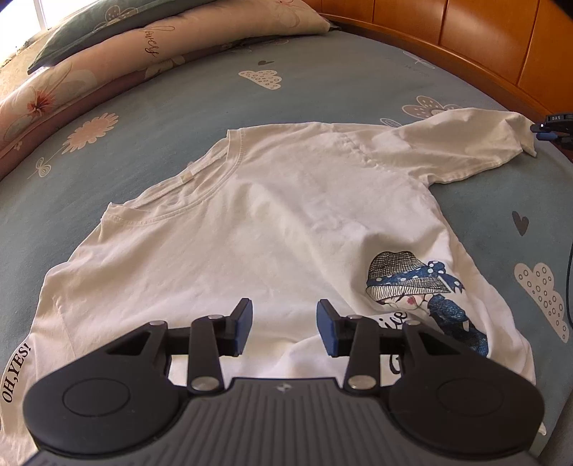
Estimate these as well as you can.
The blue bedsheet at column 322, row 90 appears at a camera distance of 432mm.
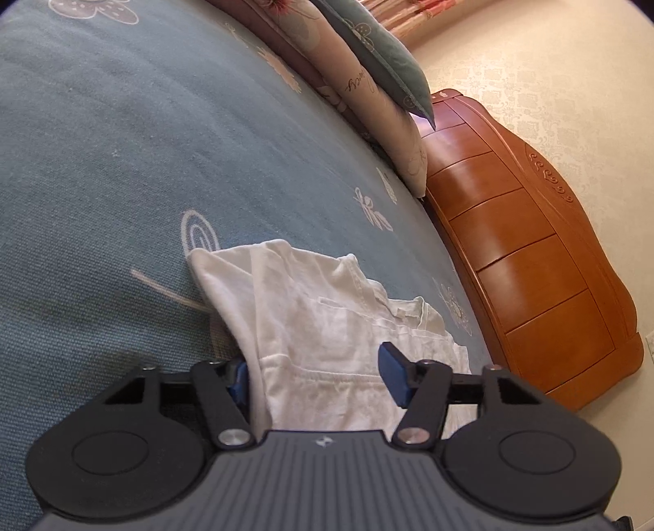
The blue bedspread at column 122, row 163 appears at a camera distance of 130mm.
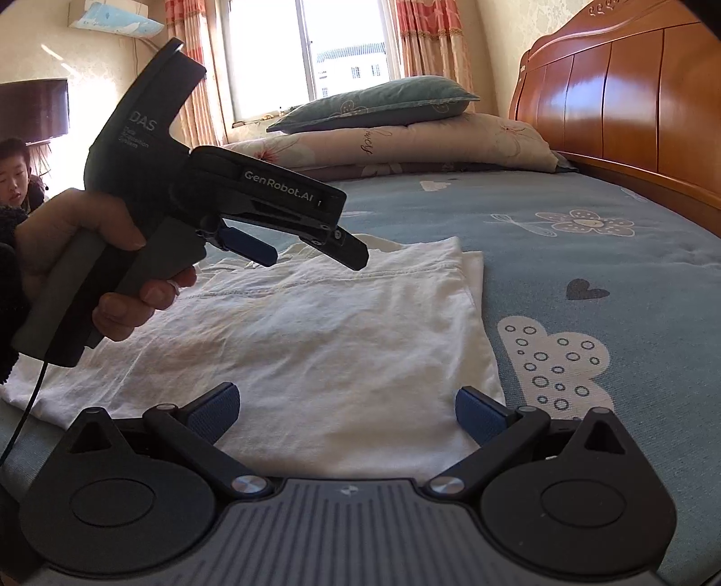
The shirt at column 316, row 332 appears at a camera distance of 207mm.
